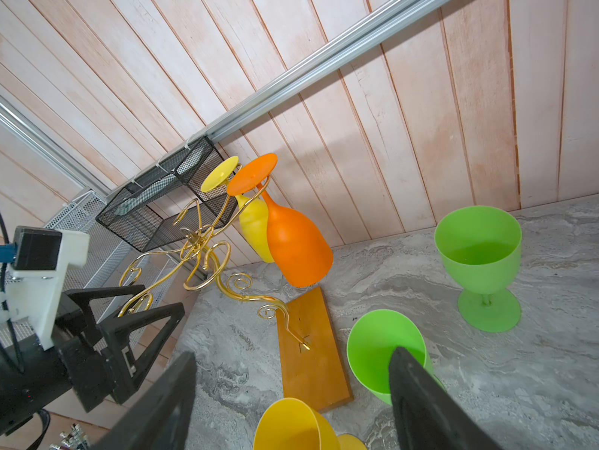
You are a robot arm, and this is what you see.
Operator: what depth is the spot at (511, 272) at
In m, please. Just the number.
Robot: 0.290
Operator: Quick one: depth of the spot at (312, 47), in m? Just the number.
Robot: 0.391
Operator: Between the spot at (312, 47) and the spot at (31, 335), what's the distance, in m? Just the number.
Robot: 0.464
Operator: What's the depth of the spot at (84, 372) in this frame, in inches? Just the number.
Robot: 8.1
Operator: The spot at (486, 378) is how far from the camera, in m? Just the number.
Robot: 0.351
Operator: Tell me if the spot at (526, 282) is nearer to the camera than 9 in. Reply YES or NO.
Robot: NO
